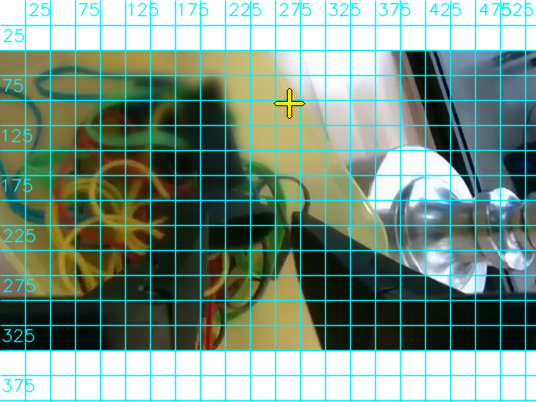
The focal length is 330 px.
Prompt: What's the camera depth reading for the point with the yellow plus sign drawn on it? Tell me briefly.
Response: 15.6 cm or so.

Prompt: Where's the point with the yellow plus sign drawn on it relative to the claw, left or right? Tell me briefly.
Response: Going by the photo, right.

